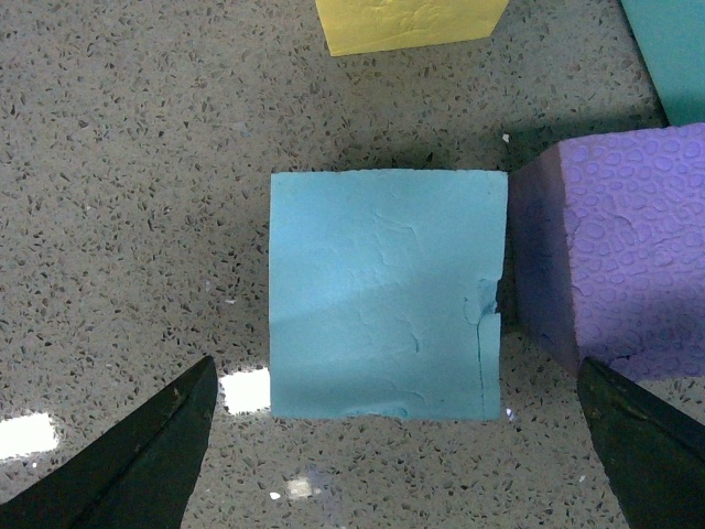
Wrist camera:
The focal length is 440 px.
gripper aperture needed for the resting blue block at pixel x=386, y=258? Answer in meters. Approximately 0.051m.
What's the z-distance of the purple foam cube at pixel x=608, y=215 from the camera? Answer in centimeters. Maybe 9.5cm.
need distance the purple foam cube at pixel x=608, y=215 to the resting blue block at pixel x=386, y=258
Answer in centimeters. Looks like 5.0cm.
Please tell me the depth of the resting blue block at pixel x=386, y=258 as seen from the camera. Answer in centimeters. 10.0cm.
